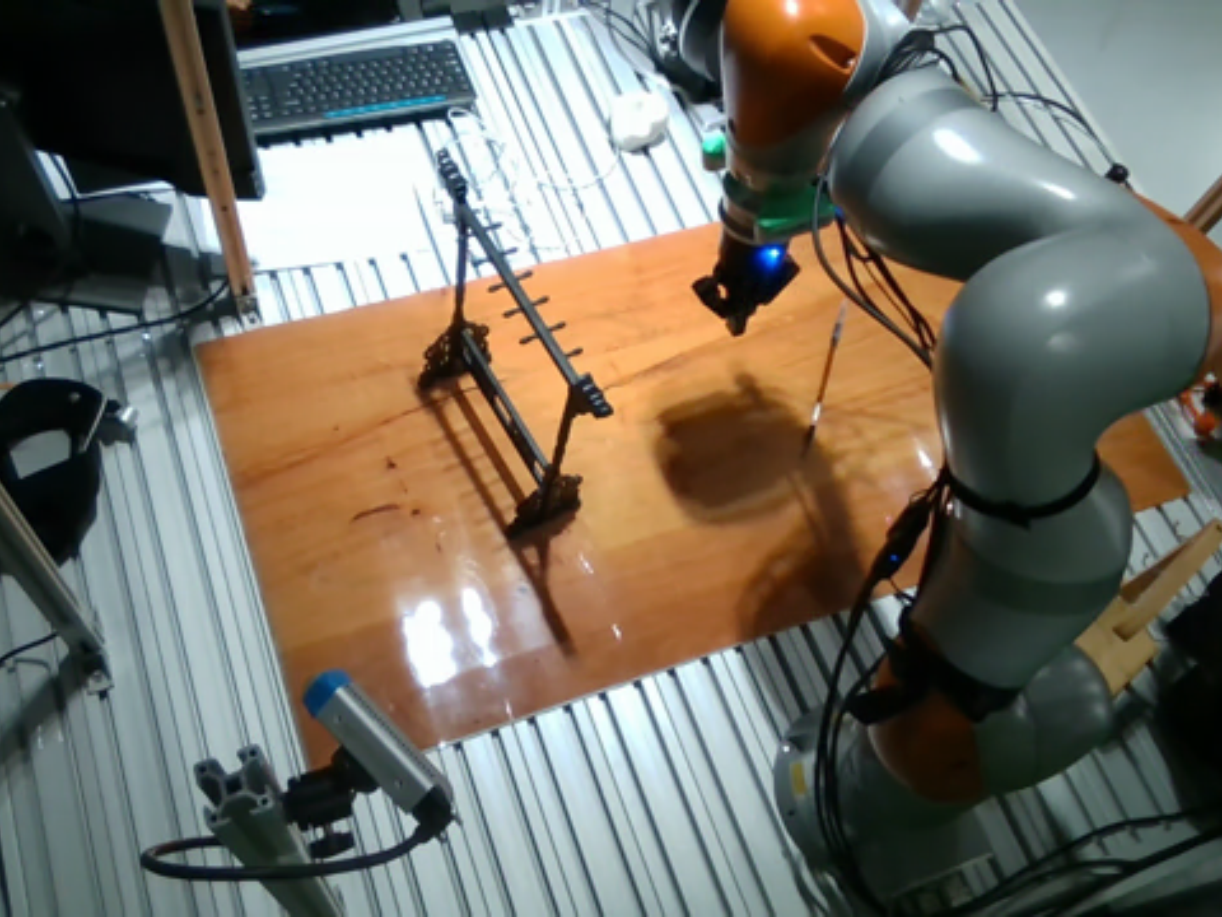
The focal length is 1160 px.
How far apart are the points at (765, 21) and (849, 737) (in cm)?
62.6
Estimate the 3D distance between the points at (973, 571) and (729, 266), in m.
0.472
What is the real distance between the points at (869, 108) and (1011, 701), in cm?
48.4
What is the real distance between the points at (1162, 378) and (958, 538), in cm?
20.4
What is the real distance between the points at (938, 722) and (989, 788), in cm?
8.0
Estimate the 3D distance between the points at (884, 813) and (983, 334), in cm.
57.9
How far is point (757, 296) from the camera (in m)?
1.294
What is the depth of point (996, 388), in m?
0.760
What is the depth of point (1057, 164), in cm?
85.0
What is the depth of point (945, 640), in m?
0.929
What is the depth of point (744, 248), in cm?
120.5
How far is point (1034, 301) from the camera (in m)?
0.749
